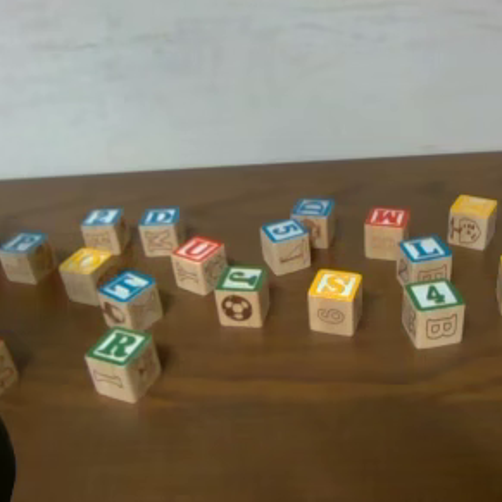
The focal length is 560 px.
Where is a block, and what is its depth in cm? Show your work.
Position in the image: (123, 359)
Edge pixels: (99, 340), (147, 387)
Size in the image = sqrt((147 - 99)^2 + (387 - 340)^2) = 67 px
Actual size: about 4.0 cm
Depth = focal length * actual size / size in the image = 560 * 4.0 / 67 = 33.4 cm
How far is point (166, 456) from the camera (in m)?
0.297
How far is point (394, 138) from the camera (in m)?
0.602
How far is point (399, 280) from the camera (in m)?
0.407
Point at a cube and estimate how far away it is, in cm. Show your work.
Position in the image: (337, 285)
Edge pixels: (331, 331), (339, 271)
Size in the image = sqrt((339 - 331)^2 + (331 - 271)^2) = 61 px
Actual size: about 3.9 cm
Depth = focal length * actual size / size in the image = 560 * 3.9 / 61 = 35.8 cm
